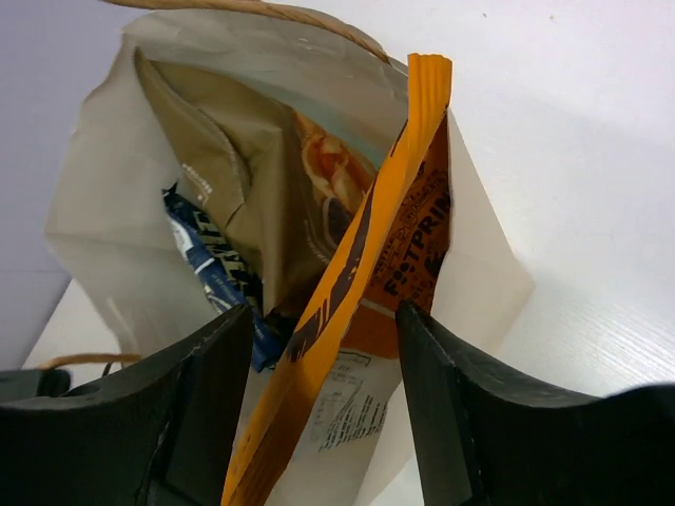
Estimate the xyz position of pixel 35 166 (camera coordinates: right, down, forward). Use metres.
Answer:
(-0.384, -0.114, 0.520)

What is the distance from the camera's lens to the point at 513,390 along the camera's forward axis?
71 mm

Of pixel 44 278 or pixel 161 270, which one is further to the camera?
pixel 44 278

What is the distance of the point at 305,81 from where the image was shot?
9.18 inches

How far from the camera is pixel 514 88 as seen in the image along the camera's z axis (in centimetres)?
44.2

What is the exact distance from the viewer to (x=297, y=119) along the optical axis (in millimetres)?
240

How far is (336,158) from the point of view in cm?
24.5

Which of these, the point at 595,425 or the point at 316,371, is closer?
the point at 595,425

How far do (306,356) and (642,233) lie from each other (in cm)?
38.3

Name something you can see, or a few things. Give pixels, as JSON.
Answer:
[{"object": "orange chip bag", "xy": [359, 265]}]

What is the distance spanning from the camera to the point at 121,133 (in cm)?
25.5

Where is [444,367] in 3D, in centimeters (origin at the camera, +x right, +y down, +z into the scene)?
(2.2, 2.3, 8.7)

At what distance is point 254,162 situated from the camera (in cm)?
23.1

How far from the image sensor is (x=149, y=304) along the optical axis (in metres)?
0.294

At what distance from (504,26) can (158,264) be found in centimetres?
43.4

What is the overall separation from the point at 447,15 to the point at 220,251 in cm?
40.7

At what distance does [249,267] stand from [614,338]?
0.333m

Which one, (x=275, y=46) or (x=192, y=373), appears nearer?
(x=192, y=373)
